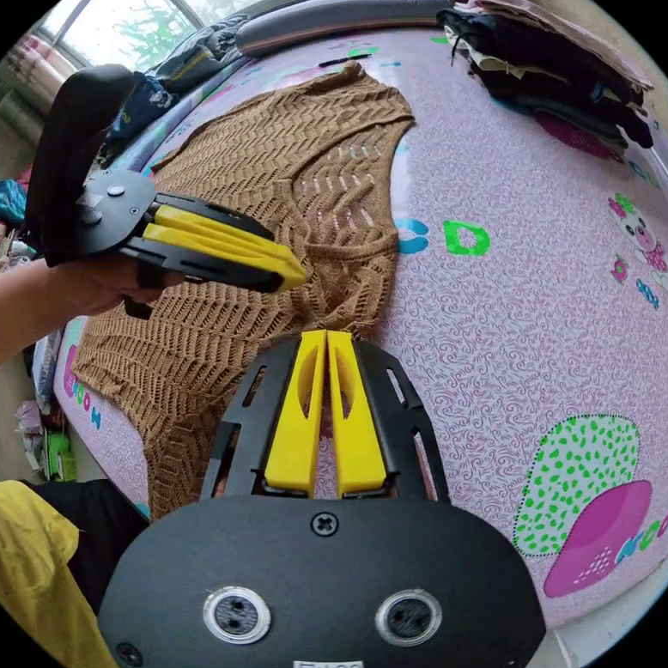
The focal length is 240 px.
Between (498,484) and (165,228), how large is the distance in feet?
0.846

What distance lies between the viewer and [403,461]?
0.063 meters

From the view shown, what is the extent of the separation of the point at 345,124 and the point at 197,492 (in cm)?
44.5

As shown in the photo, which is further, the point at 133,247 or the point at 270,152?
the point at 270,152

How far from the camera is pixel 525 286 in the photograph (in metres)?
0.146

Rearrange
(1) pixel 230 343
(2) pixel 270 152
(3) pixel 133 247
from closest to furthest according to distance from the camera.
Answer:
(3) pixel 133 247, (1) pixel 230 343, (2) pixel 270 152

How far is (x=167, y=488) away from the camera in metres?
0.179

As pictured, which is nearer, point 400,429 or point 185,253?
point 400,429

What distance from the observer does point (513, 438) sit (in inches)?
4.84

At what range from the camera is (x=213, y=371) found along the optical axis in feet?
0.644

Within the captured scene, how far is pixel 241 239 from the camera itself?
0.427 feet

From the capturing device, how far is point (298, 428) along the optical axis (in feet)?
0.236

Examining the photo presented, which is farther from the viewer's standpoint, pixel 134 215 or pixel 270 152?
pixel 270 152

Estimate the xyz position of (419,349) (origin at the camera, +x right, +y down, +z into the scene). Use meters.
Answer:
(0.058, 0.010, 0.157)

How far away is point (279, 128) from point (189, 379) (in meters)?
0.374

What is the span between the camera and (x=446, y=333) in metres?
0.155

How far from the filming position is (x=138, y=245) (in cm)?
9.7

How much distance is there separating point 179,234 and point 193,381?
14.2 centimetres

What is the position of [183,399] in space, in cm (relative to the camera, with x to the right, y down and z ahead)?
(-14.4, 6.3, 19.8)

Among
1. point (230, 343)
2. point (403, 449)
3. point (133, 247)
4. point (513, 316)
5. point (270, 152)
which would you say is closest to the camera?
point (403, 449)

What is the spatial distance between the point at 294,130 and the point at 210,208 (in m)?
0.250

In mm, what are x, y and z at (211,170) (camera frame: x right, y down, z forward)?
(-192, -262, 302)

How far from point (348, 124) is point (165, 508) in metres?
0.501
